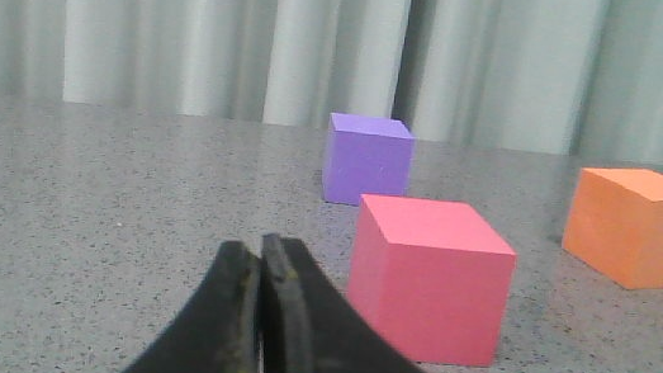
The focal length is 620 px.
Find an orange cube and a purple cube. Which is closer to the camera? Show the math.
Orange cube: at (614, 231), depth ≈ 41.3 cm
Purple cube: at (368, 151), depth ≈ 47.9 cm
Depths: 41.3 < 47.9
Answer: orange cube
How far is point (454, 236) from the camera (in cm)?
29.6
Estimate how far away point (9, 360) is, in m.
0.268
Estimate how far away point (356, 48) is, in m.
0.718
